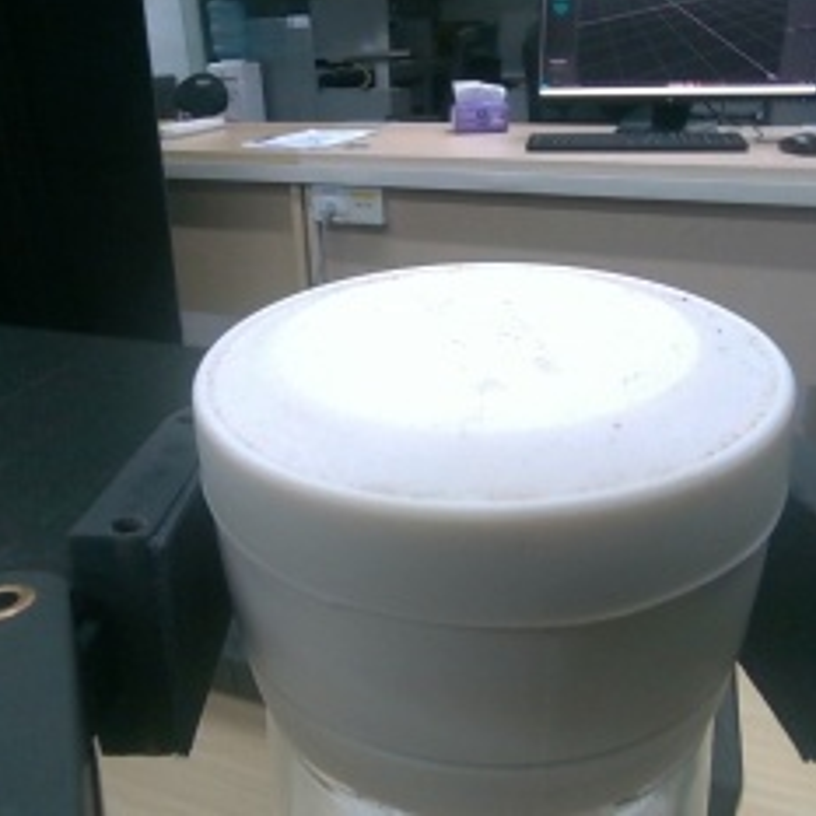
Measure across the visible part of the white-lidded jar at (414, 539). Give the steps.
Real size ~ 4.6 cm
Endpoints: (222, 539), (765, 539)
Apparent size = 765 - 222 = 543 px
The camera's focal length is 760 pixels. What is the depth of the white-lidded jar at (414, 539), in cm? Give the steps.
Distance from the camera = focal length * real size / apparent size = 760 * 4.6 / 543 = 6.4 cm
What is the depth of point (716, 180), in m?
1.265
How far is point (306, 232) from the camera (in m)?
1.610
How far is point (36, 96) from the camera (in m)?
1.412
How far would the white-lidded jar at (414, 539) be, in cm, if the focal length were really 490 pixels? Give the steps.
Distance from the camera = focal length * real size / apparent size = 490 * 4.6 / 543 = 4.2 cm
